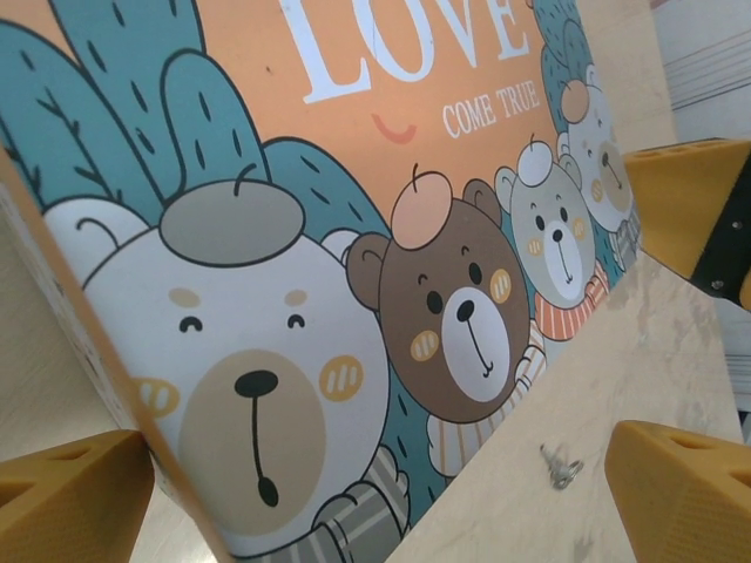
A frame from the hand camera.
- From the fingertips, how would one move along the gripper's axes to arrive at the box at pixel [319, 229]?
- Relative to the gripper's fingertips, the box at pixel [319, 229] is positioned 0.9 cm left, 4.5 cm up and 0.4 cm forward.
